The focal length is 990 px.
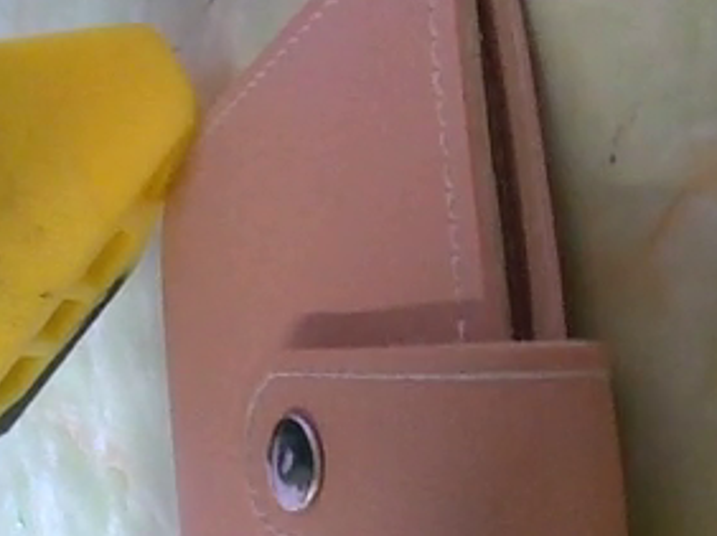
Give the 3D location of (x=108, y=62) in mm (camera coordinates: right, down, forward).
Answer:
(-34, -28, 146)

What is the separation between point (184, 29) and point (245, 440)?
67 millimetres

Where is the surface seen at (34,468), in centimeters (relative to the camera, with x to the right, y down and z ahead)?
(-9.3, 5.8, 29.4)

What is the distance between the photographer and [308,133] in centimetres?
11.8

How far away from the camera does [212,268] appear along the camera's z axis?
0.14 meters

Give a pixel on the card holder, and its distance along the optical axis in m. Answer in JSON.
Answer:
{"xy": [354, 288], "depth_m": 0.114}

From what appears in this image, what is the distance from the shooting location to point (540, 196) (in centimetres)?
9.5

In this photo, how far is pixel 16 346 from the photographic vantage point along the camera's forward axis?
0.15 m

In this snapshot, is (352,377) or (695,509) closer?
(695,509)

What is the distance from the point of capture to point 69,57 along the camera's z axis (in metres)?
0.15

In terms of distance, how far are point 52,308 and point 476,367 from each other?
0.250ft

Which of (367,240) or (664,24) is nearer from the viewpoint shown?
(664,24)

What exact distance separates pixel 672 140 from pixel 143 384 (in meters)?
0.14

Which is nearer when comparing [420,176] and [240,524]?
[420,176]

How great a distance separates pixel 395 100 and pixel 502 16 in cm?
1.4

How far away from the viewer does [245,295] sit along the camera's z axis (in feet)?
0.44

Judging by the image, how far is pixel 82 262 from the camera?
0.484ft

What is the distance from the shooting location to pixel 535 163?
97 millimetres
